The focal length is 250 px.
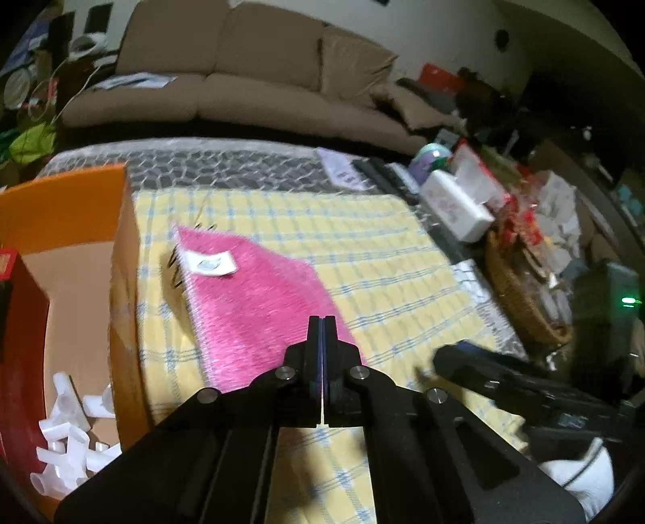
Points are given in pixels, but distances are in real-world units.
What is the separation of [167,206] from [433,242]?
17.87 inches

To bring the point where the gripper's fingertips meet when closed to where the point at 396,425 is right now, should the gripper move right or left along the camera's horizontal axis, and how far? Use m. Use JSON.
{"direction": "right", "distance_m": 0.021}

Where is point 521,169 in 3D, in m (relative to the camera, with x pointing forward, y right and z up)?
(0.524, 0.597, 0.269)

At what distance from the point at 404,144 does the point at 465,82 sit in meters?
1.584

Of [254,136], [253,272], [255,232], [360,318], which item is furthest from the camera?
[254,136]

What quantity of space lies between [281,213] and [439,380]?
1.005 ft

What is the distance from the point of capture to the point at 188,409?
0.191 feet

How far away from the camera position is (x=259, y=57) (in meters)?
1.013

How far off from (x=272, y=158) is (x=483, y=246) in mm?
513

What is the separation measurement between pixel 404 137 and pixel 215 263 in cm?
132.6

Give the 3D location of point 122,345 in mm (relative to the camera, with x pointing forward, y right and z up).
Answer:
(108, -119, -51)

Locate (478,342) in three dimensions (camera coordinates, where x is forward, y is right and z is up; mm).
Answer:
(312, 242, -125)

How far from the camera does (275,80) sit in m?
1.135

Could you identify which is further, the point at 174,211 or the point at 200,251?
the point at 174,211

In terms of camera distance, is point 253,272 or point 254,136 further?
point 254,136

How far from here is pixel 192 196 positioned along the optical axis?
0.308 metres

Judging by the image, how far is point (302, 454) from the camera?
158 mm

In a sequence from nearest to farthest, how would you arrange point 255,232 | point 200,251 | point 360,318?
point 200,251 → point 360,318 → point 255,232

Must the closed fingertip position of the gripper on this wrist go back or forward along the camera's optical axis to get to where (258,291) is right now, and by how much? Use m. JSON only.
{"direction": "forward", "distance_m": 0.040}

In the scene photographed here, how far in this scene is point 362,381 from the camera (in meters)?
0.076

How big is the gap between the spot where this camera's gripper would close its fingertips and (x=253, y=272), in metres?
0.078

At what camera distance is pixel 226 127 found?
2.633ft

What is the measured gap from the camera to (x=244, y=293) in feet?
0.526

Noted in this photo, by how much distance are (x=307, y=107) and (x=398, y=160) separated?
23.50 inches

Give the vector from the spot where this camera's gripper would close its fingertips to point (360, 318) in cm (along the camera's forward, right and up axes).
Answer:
(14.3, 4.5, -3.1)

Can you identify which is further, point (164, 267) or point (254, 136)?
point (254, 136)

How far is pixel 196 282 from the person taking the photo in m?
0.135
